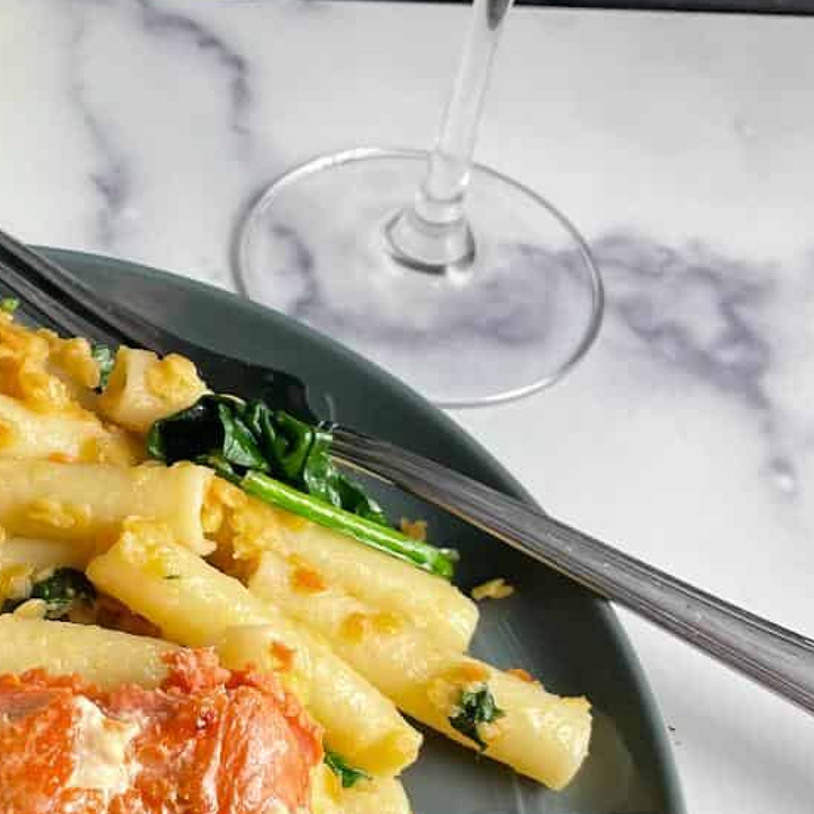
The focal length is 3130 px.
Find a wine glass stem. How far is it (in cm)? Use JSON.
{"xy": [469, 93], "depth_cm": 59.4}
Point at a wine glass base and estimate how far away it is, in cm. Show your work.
Pixel: (421, 306)
Endpoints: (244, 222), (594, 331)
Size in the image = sqrt((594 - 244)**2 + (331 - 222)**2) = 367 px
Real size ~ 7.2 cm
Distance = focal length * real size / size in the image = 3130 * 7.2 / 367 = 61.4 cm
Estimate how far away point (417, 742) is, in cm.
48.8
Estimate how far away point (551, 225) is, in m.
0.633
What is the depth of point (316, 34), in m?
0.680
